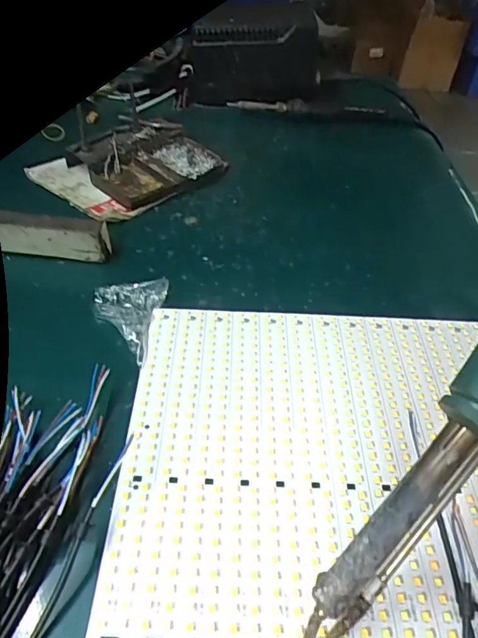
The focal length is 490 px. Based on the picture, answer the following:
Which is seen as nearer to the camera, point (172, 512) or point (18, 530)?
point (18, 530)

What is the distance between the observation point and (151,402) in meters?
0.280

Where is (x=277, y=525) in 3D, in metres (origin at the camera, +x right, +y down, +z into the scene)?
(0.018, 0.098, 0.233)

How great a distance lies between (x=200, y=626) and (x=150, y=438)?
0.306ft

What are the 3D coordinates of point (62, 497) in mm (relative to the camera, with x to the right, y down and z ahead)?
(-81, 82, 223)

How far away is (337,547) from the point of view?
0.744 ft

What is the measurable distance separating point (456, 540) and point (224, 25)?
542 mm

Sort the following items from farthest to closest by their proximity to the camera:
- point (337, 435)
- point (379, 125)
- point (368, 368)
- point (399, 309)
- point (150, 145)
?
1. point (379, 125)
2. point (150, 145)
3. point (399, 309)
4. point (368, 368)
5. point (337, 435)

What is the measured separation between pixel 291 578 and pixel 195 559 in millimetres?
44

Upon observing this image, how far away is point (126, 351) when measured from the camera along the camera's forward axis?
303mm

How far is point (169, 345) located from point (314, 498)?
12.9 cm

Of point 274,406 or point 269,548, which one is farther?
point 274,406

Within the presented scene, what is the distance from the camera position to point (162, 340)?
314 millimetres

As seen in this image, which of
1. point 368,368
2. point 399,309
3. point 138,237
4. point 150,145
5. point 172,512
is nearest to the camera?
point 172,512

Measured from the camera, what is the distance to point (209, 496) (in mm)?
242

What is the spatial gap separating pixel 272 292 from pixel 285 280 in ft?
0.064

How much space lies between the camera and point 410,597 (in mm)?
212

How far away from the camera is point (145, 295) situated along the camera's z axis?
1.099 feet

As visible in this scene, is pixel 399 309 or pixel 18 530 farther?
pixel 399 309

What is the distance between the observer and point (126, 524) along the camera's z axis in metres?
0.229

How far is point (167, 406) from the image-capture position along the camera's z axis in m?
0.278

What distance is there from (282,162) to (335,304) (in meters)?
0.217

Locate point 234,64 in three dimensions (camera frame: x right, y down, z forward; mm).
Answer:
(-5, -295, 564)
